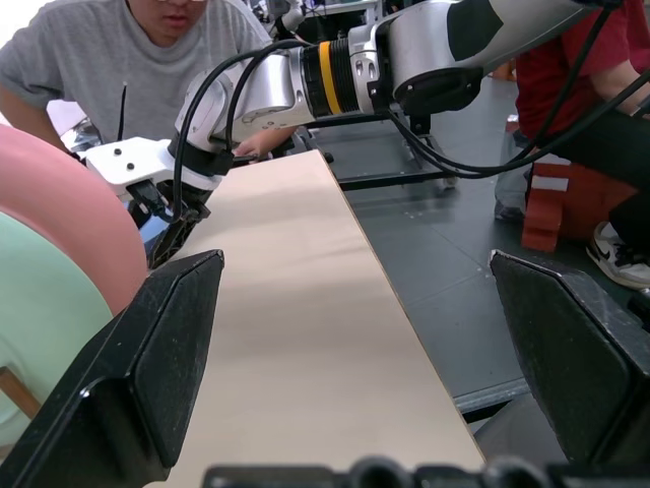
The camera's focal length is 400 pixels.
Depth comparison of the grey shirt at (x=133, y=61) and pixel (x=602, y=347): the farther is the grey shirt at (x=133, y=61).
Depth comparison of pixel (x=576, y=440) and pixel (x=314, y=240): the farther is pixel (x=314, y=240).
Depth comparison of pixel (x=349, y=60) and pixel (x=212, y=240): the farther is pixel (x=212, y=240).
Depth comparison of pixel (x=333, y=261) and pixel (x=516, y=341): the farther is pixel (x=333, y=261).
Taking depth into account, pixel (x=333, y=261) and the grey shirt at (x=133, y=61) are 28.9 in apart.
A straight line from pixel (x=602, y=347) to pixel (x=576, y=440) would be 0.8 in long.
